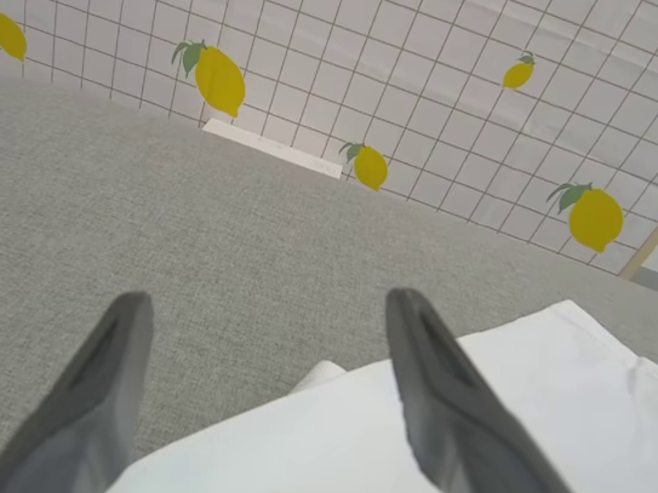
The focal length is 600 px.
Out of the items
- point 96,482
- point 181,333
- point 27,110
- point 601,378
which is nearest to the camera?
point 96,482

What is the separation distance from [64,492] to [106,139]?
12.29 inches

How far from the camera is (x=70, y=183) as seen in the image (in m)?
0.29

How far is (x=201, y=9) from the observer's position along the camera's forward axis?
2.712 ft

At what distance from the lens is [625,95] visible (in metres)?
0.84

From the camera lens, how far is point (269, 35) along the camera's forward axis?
83.9 cm

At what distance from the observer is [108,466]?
0.261 ft

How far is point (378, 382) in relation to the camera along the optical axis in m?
0.23

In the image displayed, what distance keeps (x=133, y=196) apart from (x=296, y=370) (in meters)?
0.13

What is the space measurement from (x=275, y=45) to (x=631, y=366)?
2.197 feet

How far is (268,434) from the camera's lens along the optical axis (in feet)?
0.64

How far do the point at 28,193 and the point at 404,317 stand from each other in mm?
241

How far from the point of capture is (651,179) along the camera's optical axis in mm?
896

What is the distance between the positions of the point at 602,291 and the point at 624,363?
0.268ft

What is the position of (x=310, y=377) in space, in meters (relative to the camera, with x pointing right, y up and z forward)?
(-0.007, -0.051, 0.232)

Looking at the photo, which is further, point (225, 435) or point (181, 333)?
point (181, 333)

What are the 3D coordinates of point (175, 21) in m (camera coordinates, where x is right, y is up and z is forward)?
(-0.221, 0.326, 0.838)

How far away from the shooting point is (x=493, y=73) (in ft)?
2.76

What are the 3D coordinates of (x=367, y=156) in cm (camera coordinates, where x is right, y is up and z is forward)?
(5.6, 13.7, 92.1)

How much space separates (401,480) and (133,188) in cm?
19.9

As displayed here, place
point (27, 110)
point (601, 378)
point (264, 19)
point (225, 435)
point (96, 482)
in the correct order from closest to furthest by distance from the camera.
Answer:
point (96, 482) < point (225, 435) < point (601, 378) < point (27, 110) < point (264, 19)

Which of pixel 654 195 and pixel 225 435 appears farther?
pixel 654 195

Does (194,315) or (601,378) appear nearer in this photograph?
(194,315)
